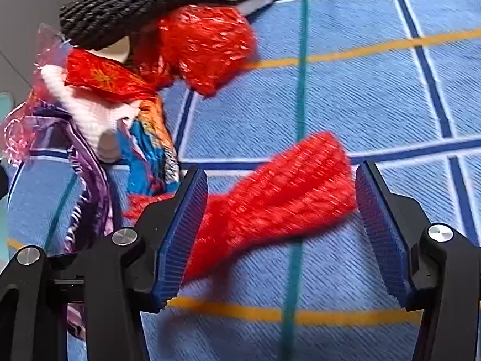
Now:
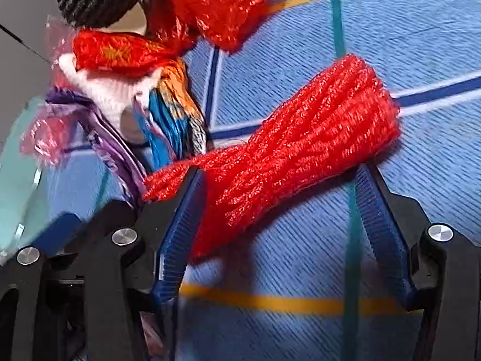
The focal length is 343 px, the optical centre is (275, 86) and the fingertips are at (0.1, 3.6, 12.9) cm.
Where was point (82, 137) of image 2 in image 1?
[48, 143]
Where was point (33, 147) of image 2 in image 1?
[4, 144]
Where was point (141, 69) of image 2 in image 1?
[122, 97]
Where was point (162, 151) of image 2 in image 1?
[139, 172]
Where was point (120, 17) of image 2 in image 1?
[111, 44]
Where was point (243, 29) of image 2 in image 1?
[220, 79]
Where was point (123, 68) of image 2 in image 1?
[106, 92]
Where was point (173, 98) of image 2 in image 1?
[152, 129]
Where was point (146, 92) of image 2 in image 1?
[130, 119]
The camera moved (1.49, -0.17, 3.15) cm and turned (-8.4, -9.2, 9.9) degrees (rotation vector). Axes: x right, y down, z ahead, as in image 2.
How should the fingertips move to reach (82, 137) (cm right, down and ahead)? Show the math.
Same point in image 1: (48, 143)
Lens distortion: too large to triangulate
Depth ≈ 23.5 cm
Right of the camera ≈ -15.1 cm
Down from the camera ≈ 4.0 cm
From the fingertips = (right, down, depth) - fingertips = (-15.1, 4.0, 23.5) - (0.1, 3.6, 12.9) = (-15.2, 0.4, 10.6) cm
Between the fingers? no
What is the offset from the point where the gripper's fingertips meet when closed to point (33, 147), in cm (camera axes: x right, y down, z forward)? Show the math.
Same point in image 1: (4, 144)
Lens distortion: too large to triangulate
Depth ≈ 22.7 cm
Right of the camera ≈ -20.0 cm
Down from the camera ≈ 5.0 cm
From the fingertips = (right, down, depth) - fingertips = (-20.0, 5.0, 22.7) - (0.1, 3.6, 12.9) = (-20.1, 1.4, 9.8) cm
Between the fingers? no
